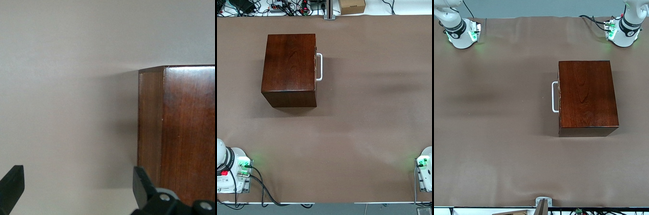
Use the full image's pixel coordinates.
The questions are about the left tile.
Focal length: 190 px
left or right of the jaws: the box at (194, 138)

Right, as far as I can tell.

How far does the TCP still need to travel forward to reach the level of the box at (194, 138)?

It's 237mm.

